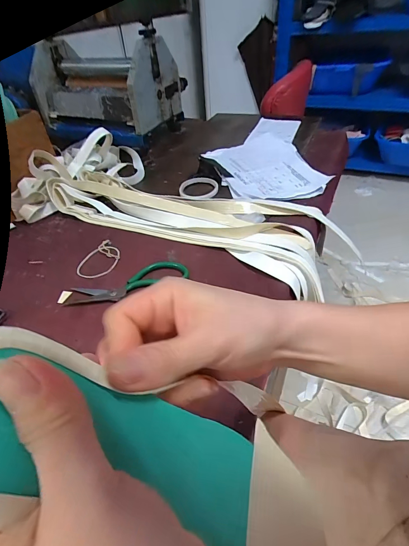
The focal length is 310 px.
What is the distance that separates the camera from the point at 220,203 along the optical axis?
624 millimetres

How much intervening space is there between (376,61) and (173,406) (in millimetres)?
2248

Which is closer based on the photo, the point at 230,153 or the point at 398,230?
the point at 230,153

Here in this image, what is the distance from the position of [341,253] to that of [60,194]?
1.274 meters

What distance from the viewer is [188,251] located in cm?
55.9

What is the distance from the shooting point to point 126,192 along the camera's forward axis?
0.661 meters

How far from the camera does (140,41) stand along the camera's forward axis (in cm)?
74.3

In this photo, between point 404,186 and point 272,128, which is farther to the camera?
point 404,186

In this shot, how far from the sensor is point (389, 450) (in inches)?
14.05

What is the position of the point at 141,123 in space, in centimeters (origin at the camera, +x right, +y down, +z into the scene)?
(-16.8, -39.5, 82.6)

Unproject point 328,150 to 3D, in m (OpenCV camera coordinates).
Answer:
(0.343, -0.340, 0.867)

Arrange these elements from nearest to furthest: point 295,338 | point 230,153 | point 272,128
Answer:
point 295,338 < point 230,153 < point 272,128

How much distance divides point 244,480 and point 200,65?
97.04 inches

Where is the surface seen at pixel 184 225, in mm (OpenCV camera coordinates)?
(-38, -92, 600)

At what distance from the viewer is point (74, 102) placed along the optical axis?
879 millimetres

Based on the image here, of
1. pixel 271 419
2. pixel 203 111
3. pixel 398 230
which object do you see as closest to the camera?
pixel 271 419

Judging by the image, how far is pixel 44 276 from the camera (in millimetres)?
530

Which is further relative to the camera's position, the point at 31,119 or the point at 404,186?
the point at 404,186

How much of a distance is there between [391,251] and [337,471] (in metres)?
1.663

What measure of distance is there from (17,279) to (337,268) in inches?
52.80

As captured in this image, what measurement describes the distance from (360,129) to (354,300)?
3.971 feet

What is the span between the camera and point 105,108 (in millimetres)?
853

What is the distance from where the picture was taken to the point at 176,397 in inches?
6.78
